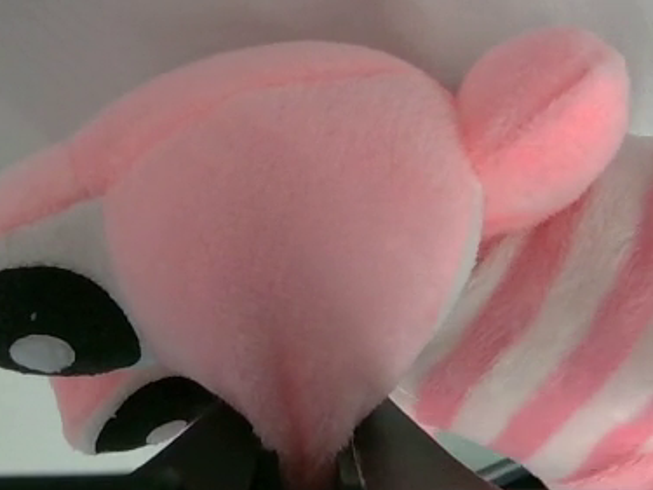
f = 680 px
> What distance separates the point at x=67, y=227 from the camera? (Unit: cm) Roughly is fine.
The point at x=67, y=227 sits about 10 centimetres away.
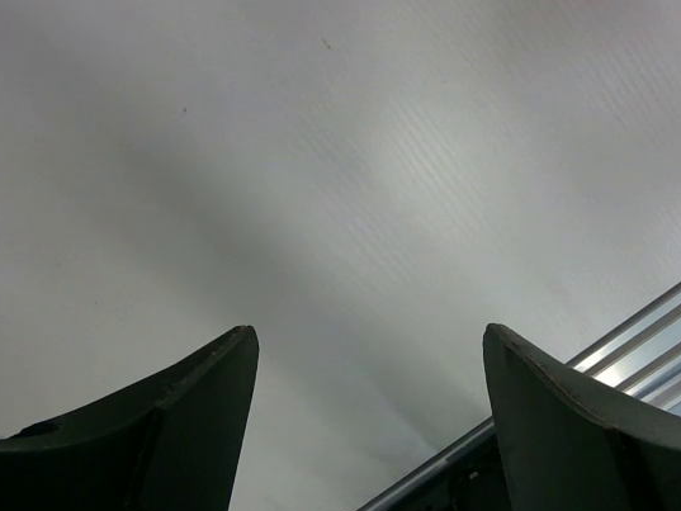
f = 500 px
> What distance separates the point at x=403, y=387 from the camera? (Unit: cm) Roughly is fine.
The point at x=403, y=387 sits about 36 centimetres away.
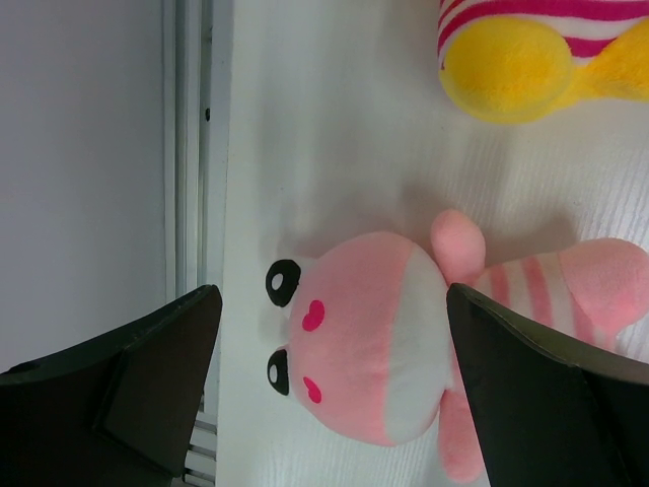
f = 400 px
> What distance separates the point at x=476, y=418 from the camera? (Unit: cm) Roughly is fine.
The point at x=476, y=418 sits about 12 centimetres away.
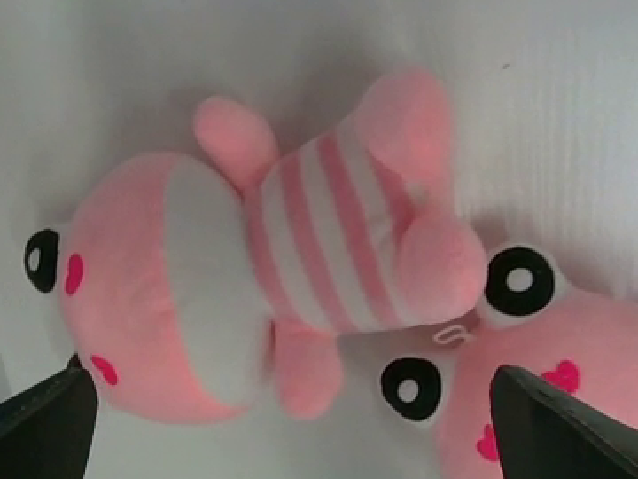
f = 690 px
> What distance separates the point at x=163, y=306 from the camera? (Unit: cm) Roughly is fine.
The point at x=163, y=306 sits about 26 centimetres away.
